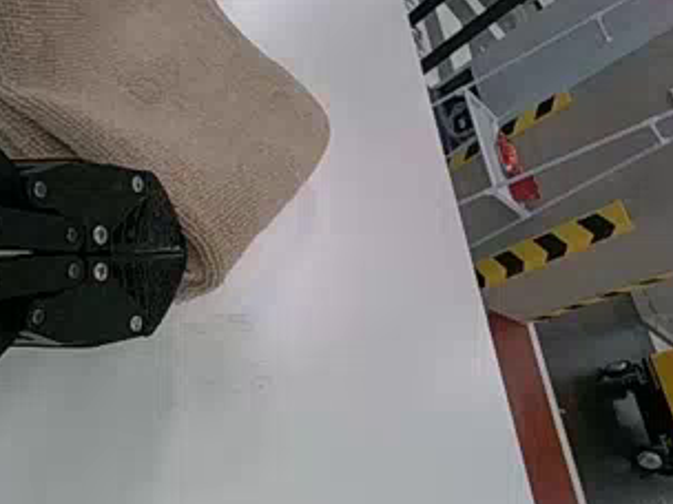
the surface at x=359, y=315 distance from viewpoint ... 0.346 meters.
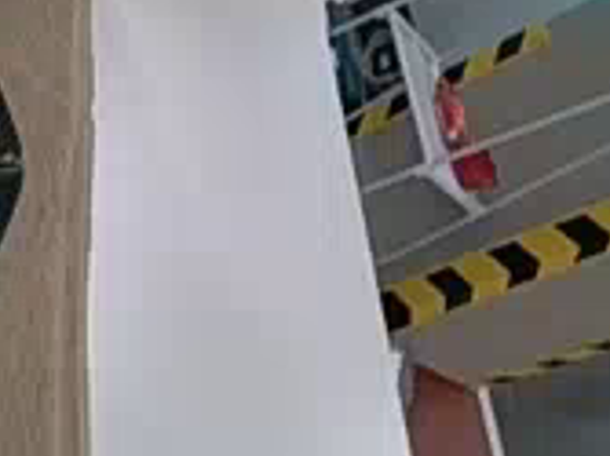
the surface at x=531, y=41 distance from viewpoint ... 2.287 meters.
